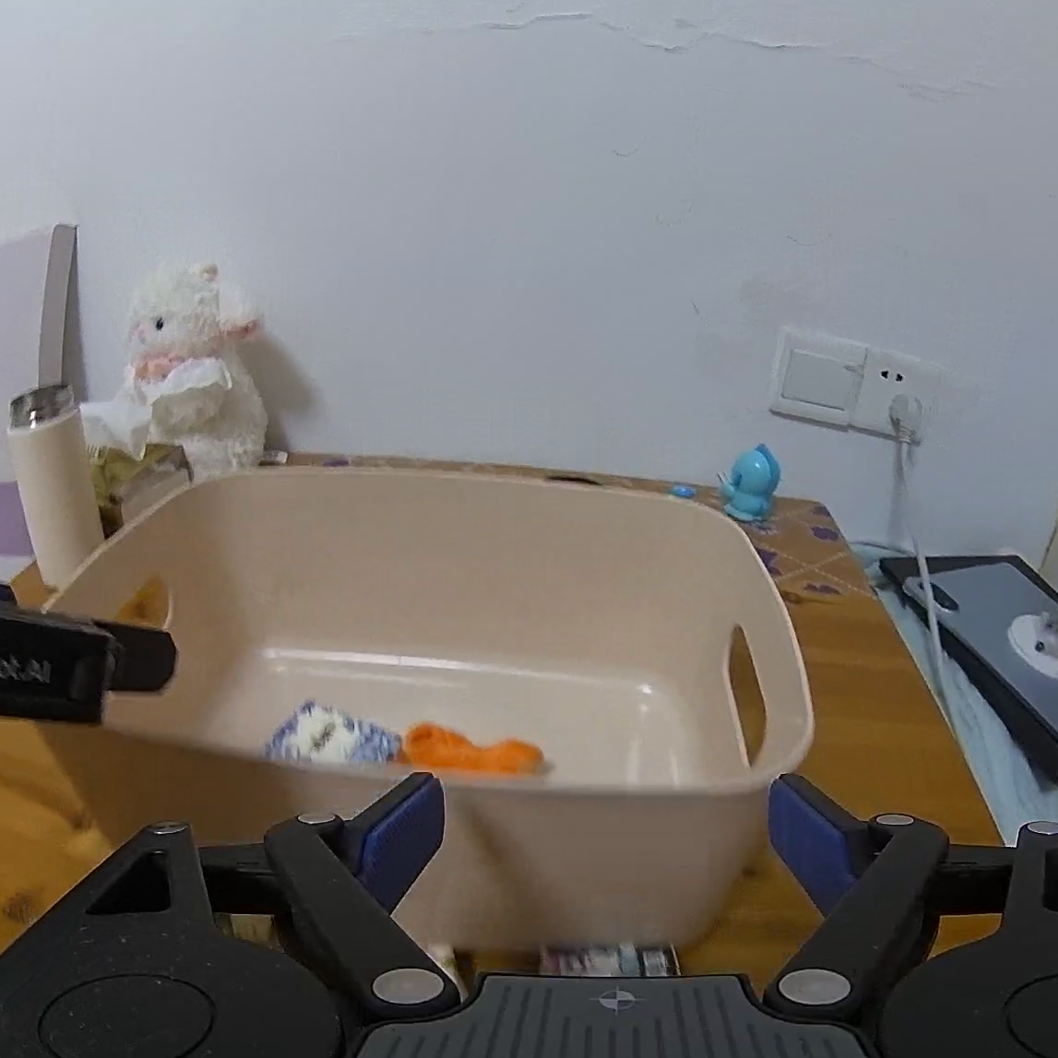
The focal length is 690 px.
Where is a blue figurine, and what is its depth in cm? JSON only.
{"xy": [750, 488], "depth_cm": 61.0}
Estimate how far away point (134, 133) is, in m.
0.439
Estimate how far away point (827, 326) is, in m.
0.601
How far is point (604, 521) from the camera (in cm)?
35.0
